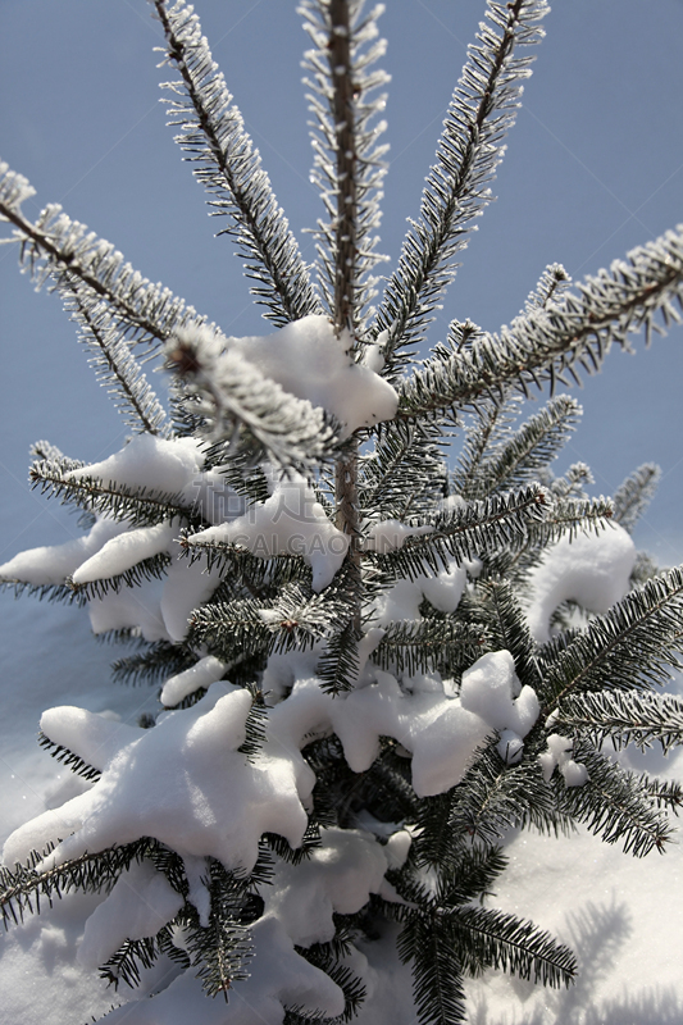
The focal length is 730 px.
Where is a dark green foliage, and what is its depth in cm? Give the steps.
Location: (467, 533)
Edge pixels: (379, 568), (546, 501)
Apparent size = sqrt((546 - 379)^2 + (568 - 501)^2) = 180 px
True size: about 16.1 cm
Depth = focal length * true size / apparent size = 730 * 16.1 / 180 = 65.3 cm
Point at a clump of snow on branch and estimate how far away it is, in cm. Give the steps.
Location: (287, 528)
Edge pixels: (191, 534), (347, 543)
Apparent size = sqrt((347 - 191)^2 + (543 - 534)^2) = 156 px
True size: about 13.9 cm
Depth = focal length * true size / apparent size = 730 * 13.9 / 156 = 65.0 cm
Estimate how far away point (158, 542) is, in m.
0.76
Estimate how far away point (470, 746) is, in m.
0.68
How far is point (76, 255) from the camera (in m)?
0.47
